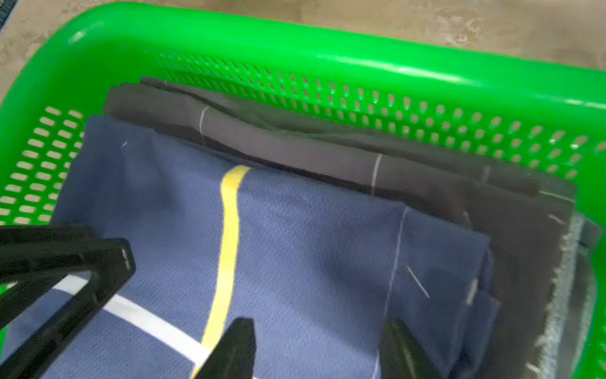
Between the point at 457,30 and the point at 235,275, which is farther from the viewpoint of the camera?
the point at 457,30

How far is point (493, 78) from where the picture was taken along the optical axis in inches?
4.55

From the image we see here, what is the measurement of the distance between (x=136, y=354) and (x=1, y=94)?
38.8 cm

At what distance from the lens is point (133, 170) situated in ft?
0.583

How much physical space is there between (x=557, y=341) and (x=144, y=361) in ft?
0.603

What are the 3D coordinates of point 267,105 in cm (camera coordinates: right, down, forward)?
(-2.1, -4.7, 18.8)

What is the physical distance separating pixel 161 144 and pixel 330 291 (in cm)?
10.9

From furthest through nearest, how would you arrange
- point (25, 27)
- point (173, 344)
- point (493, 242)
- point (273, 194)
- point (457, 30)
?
point (25, 27) → point (457, 30) → point (173, 344) → point (273, 194) → point (493, 242)

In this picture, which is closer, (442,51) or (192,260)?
(442,51)

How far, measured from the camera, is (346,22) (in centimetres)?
25.8

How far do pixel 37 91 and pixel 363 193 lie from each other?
0.217 metres

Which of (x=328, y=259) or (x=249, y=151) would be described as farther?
(x=249, y=151)

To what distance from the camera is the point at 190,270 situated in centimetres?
16.5

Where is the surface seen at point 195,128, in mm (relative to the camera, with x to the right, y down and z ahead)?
(-57, -31, 173)

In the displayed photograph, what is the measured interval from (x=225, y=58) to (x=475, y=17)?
0.185 m

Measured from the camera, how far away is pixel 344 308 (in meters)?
0.133

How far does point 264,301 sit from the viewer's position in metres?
0.149

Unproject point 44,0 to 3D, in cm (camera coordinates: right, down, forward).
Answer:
(-32.3, -22.1, 39.6)

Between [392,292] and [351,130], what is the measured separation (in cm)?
7.7

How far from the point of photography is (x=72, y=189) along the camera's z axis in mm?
185

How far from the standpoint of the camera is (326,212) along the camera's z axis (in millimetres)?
132

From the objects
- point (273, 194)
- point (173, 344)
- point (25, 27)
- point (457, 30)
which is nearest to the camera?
point (273, 194)

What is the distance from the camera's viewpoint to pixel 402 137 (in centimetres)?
15.9
